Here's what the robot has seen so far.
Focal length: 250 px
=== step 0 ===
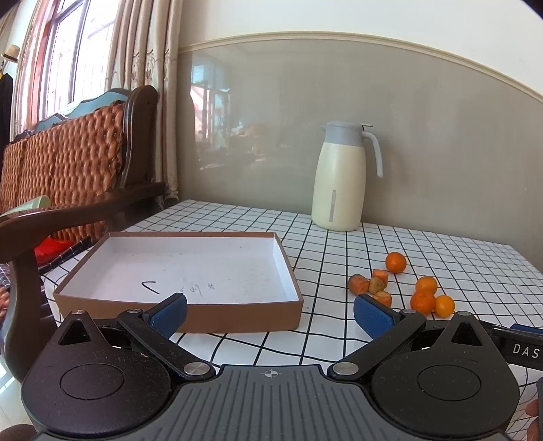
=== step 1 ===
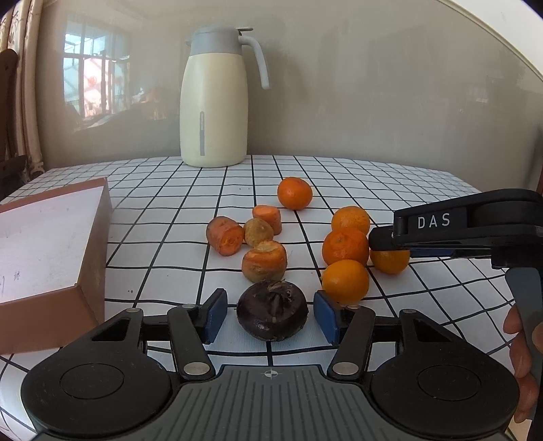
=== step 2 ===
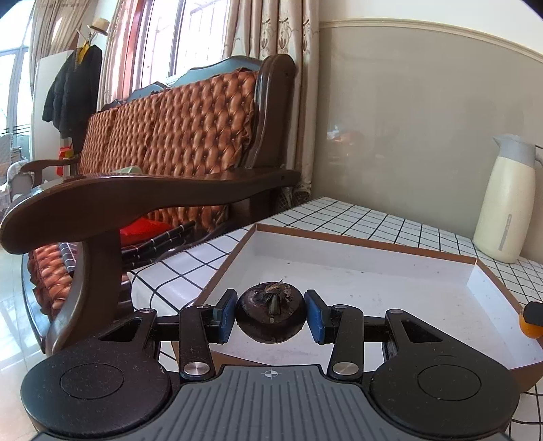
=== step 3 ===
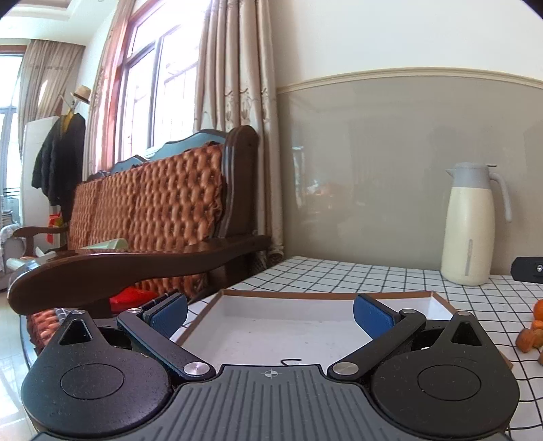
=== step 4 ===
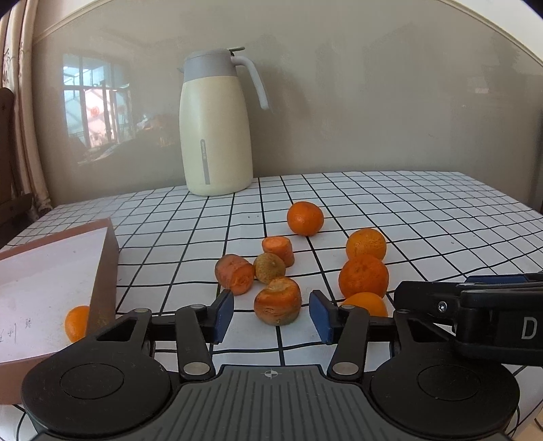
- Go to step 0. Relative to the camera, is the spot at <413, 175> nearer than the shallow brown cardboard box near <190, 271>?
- no
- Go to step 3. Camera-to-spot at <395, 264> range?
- It's 64.4 cm away.
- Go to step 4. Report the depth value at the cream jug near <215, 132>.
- About 39.9 cm.
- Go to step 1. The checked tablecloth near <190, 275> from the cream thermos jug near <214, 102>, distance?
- roughly 32.7 cm
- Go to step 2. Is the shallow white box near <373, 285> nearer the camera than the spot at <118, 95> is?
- yes
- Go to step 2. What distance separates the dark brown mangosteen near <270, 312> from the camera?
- It's roughly 12.0 cm from the lens.
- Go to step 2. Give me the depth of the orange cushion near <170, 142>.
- Its depth is about 75.7 cm.
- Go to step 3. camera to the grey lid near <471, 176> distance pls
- Looks like 41.1 cm.
